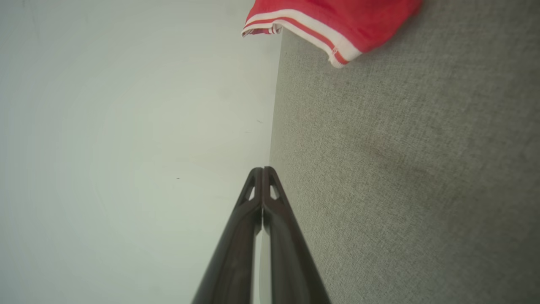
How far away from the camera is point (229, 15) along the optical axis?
0.444 metres
